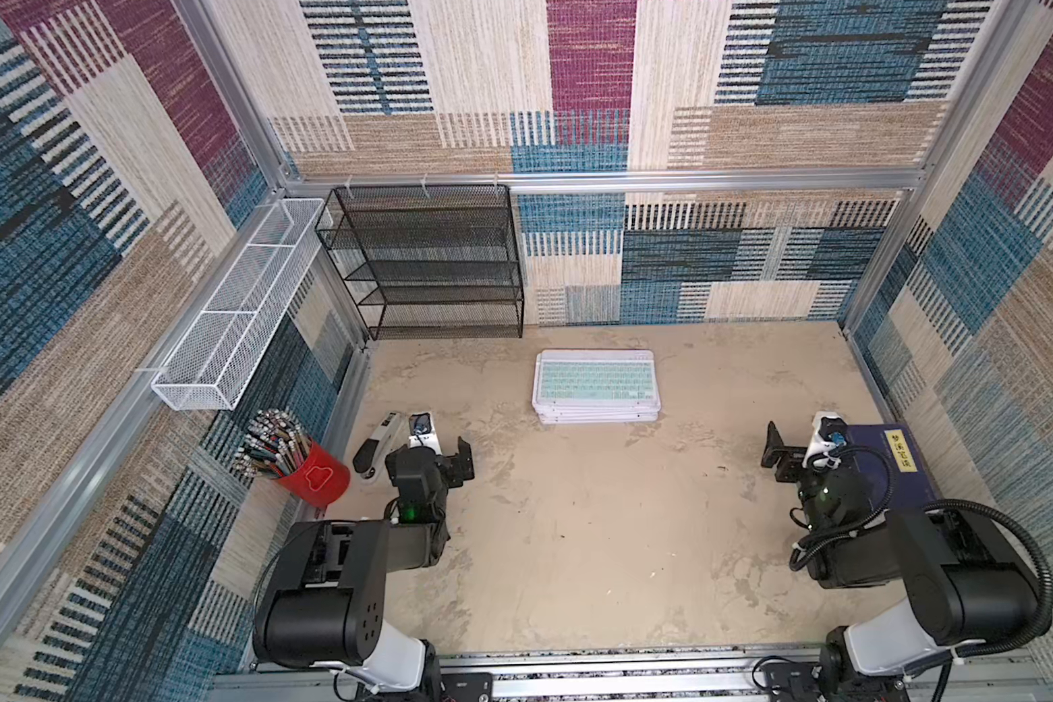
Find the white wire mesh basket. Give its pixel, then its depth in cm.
(220, 352), 73.3 cm
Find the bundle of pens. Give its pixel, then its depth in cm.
(276, 443), 83.3 cm
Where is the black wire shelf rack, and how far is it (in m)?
(415, 261), 1.120 m
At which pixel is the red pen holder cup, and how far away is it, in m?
(321, 479), 0.898 m
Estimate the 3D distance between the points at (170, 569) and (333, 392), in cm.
50.9
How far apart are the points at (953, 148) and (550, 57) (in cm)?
71.9
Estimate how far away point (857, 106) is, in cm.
87.6
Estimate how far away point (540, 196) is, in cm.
101.1
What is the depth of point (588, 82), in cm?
83.7
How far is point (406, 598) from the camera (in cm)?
85.1
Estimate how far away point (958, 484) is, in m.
0.928
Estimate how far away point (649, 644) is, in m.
0.806
